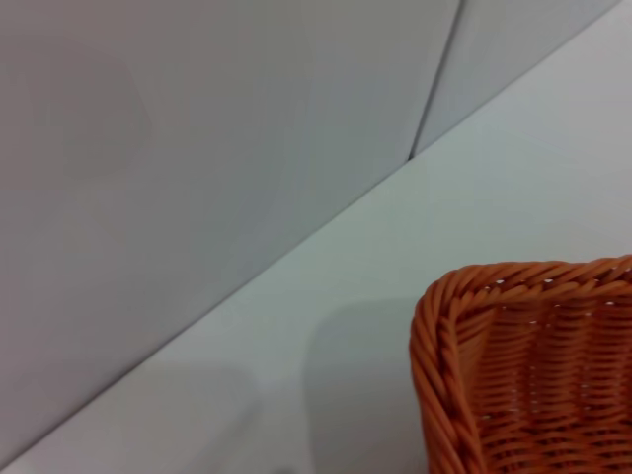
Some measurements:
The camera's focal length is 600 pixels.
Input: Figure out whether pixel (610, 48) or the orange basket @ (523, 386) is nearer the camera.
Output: The orange basket @ (523, 386)
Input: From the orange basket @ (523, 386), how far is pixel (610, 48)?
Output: ~29.2 cm
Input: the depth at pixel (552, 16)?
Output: ~37.1 cm
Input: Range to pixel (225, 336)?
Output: ~29.5 cm
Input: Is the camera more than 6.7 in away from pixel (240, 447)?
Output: Yes
